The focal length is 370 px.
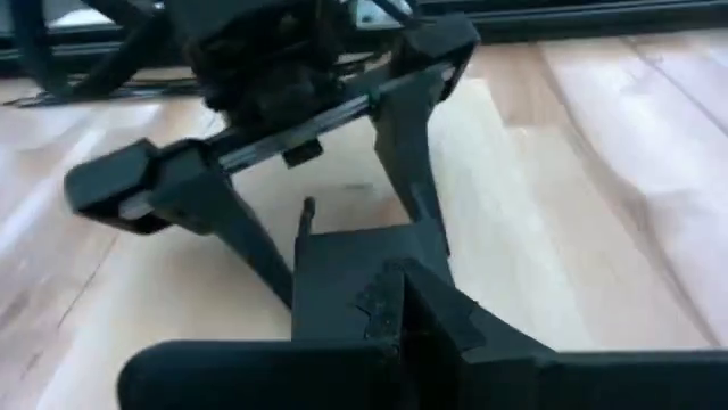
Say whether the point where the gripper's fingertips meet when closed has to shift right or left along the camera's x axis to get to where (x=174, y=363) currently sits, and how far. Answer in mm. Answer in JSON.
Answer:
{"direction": "left", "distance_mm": 29}

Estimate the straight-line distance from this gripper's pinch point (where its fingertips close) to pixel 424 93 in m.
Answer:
0.091

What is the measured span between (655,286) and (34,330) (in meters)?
0.285

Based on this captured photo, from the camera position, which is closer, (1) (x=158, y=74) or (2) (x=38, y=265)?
(2) (x=38, y=265)

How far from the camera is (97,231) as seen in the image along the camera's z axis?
0.210 meters

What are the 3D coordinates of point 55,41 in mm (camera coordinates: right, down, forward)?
(-313, -166, 368)

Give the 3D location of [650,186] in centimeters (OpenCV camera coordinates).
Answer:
(16.0, -1.2, 20.6)

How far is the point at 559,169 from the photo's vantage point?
0.724ft

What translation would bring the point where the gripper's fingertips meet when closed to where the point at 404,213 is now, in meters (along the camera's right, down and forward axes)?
(0.011, -0.015, 0.094)

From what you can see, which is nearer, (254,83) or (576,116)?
(254,83)

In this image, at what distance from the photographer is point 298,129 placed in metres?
0.171

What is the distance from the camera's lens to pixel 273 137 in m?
0.169

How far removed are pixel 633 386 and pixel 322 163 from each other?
0.703 ft

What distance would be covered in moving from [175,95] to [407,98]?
242 millimetres

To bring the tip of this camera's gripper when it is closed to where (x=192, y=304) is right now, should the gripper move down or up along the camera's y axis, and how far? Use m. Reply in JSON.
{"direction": "down", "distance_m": 0.028}

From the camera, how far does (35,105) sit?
32.3cm

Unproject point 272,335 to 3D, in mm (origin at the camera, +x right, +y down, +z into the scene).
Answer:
(-40, 56, 159)

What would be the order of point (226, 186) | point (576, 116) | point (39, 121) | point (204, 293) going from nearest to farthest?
point (226, 186)
point (204, 293)
point (576, 116)
point (39, 121)

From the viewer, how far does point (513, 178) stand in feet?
0.716

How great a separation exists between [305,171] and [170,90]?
0.573 feet

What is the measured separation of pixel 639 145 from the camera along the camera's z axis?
23.0 cm

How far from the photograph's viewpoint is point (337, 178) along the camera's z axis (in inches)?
8.98

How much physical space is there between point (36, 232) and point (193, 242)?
3.93 inches

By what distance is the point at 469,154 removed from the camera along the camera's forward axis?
0.235 metres

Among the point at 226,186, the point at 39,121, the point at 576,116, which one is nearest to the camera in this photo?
the point at 226,186

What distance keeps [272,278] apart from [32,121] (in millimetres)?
301

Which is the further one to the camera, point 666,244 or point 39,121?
point 39,121
